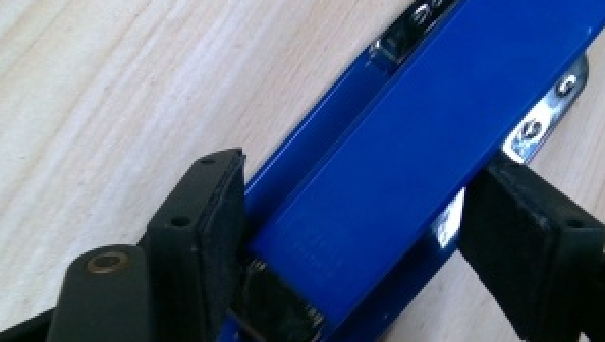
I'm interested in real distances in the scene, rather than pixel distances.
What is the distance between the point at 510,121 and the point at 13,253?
122 mm

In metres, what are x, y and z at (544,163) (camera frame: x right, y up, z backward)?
(0.075, 0.002, -0.133)

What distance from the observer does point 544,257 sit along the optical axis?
69 millimetres

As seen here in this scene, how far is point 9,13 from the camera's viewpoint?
13.6cm

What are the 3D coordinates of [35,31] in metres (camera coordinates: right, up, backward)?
(-0.078, 0.041, -0.135)

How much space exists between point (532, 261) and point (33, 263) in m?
0.12

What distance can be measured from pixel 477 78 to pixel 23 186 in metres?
0.12

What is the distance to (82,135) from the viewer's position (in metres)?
0.13

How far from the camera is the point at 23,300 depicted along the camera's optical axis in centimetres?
11.4

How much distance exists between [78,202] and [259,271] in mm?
63

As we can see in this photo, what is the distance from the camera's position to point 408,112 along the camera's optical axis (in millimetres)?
80

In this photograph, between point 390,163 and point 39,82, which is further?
point 39,82

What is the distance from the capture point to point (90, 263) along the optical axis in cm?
6.8

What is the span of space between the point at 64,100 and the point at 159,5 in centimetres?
4.1

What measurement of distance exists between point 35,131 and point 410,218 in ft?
0.35

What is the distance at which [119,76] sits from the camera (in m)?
0.13

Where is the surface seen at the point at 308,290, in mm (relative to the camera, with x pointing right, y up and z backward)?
(1, -21, -78)

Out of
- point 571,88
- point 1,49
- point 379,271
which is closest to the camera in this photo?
point 379,271

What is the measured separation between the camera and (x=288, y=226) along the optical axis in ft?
0.27

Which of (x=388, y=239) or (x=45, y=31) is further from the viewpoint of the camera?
(x=45, y=31)

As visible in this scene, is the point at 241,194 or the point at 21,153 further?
the point at 21,153

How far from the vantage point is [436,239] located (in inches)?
3.88

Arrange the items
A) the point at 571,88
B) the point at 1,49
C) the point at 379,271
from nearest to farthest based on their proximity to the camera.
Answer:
1. the point at 379,271
2. the point at 571,88
3. the point at 1,49
